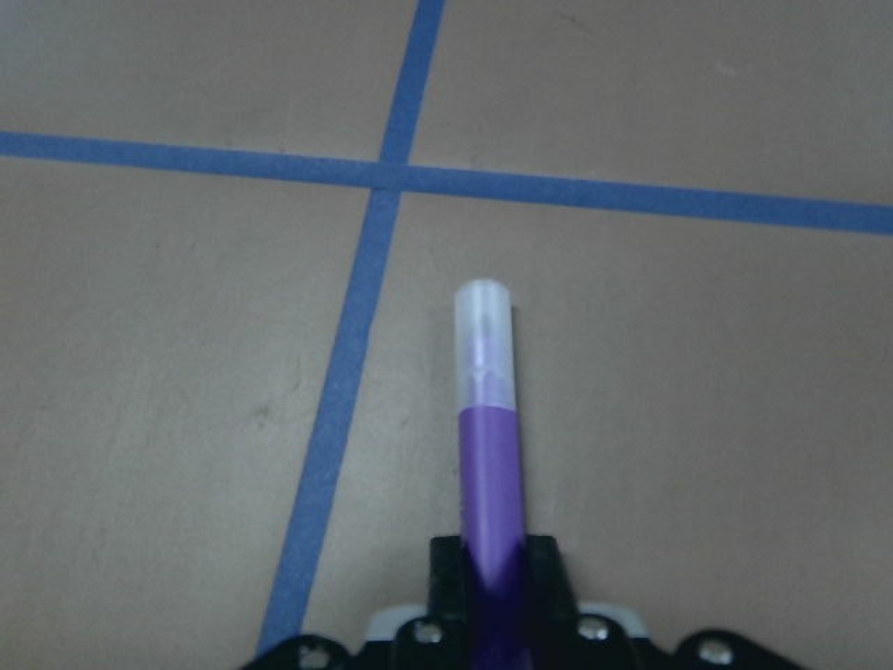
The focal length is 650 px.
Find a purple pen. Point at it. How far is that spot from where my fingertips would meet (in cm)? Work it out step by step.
Where the fingertips would meet: at (499, 569), depth ≈ 16.0 cm
Purple pen: at (484, 362), depth ≈ 17.1 cm
Ahead = object depth - fingertip depth = 17.1 - 16.0 = 1.1 cm
Right of the fingertips ≈ -0.3 cm
Down from the fingertips ≈ -5.1 cm
Total distance = √(ahead² + right² + down²) = √(1.1² + (-0.3)² + (-5.1)²) = 5.2 cm
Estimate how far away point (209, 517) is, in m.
0.17
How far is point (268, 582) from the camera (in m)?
0.16
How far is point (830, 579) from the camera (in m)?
0.15
